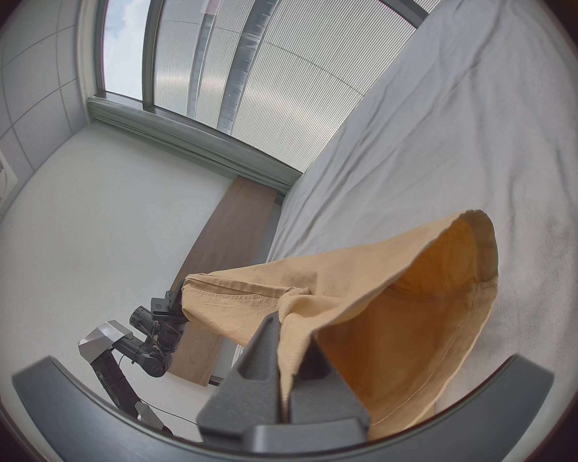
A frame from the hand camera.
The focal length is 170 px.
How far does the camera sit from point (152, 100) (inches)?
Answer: around 40.5 inches
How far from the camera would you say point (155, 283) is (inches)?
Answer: around 32.7 inches
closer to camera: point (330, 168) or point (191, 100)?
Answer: point (330, 168)
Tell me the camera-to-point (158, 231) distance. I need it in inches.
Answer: around 38.5 inches
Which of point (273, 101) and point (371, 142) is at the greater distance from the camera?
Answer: point (273, 101)
